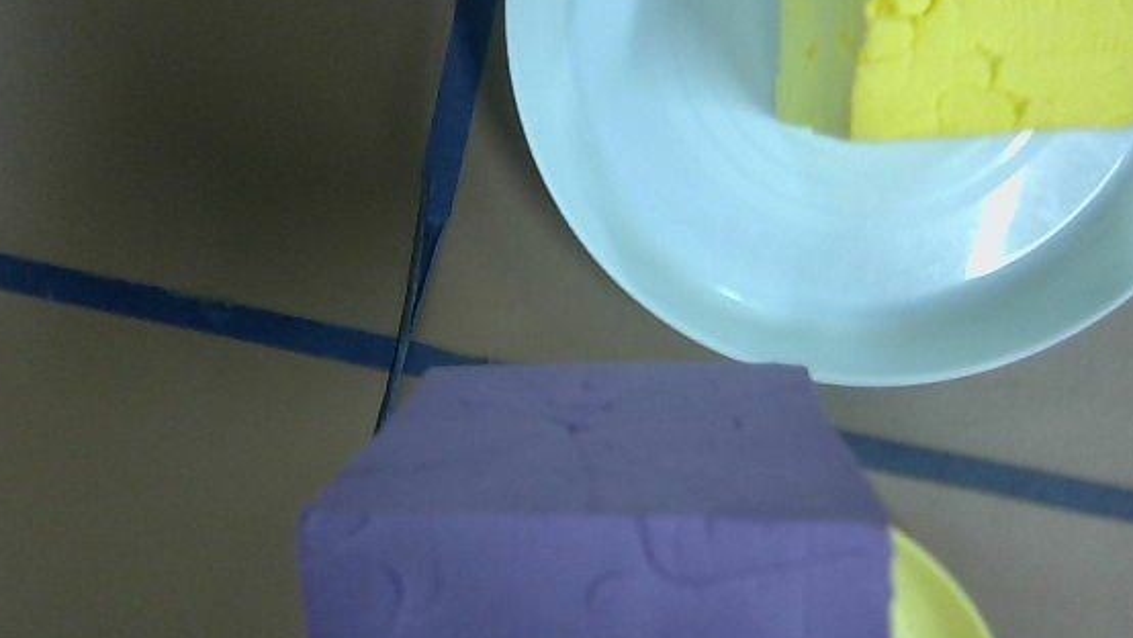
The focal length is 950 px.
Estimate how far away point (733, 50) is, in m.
0.240
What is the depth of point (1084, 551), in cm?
27.7
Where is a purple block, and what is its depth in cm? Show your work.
Pixel: (585, 561)
Opposite edges: (301, 560), (888, 560)
Span in pixels = 888 - 301 = 587 px
True span: about 6.3 cm
Distance = focal length * true span / span in pixels = 950 * 6.3 / 587 = 10.2 cm
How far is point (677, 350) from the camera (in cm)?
26.5
